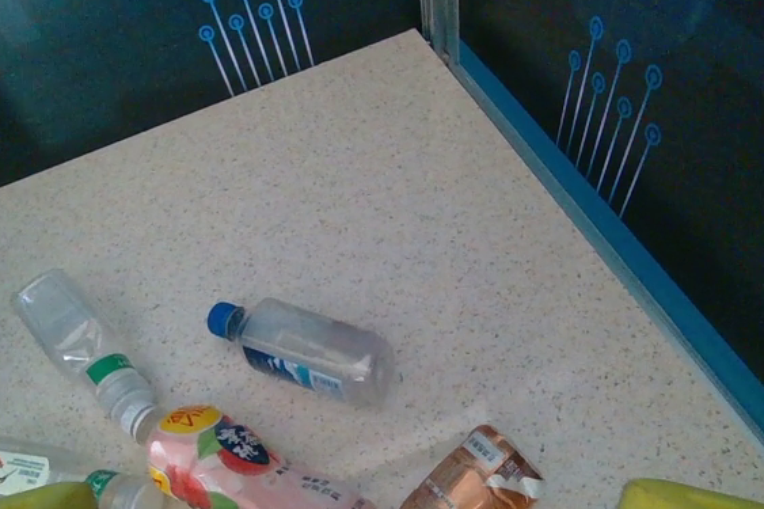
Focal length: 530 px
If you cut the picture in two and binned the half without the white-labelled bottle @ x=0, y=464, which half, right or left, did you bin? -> Right.
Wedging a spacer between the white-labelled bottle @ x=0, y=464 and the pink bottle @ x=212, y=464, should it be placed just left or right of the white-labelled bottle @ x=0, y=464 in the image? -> Right.
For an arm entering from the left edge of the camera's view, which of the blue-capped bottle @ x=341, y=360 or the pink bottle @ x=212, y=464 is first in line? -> The pink bottle.
